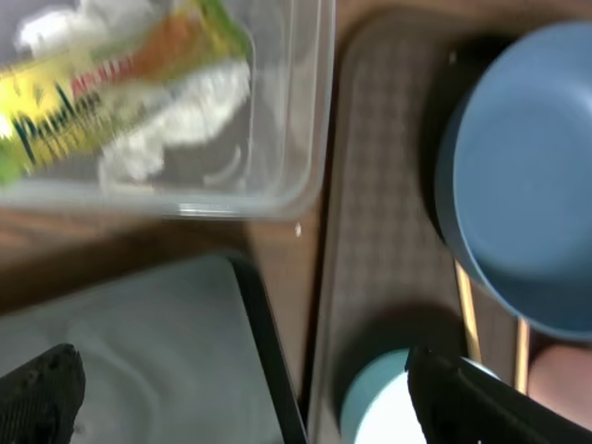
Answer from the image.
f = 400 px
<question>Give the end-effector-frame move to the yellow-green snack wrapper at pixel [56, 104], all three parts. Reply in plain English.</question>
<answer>8.3 centimeters left, 4.2 centimeters up and 11.1 centimeters forward, relative to the hand.</answer>
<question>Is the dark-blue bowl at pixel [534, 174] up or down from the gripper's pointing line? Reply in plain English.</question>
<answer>In the gripper frame, the vertical direction toward the dark-blue bowl at pixel [534, 174] is down.</answer>
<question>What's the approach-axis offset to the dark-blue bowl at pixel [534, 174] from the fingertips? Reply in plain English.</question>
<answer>22.1 centimeters.</answer>
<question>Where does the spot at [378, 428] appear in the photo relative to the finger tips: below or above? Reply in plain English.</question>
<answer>In the photo, the spot at [378, 428] is below the finger tips.</answer>
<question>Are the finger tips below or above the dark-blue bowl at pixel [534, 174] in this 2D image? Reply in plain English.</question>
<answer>The finger tips appear below the dark-blue bowl at pixel [534, 174] in the 2D image.</answer>
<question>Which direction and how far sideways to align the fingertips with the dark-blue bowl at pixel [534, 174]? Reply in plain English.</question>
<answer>Probably 22.4 centimeters right.</answer>
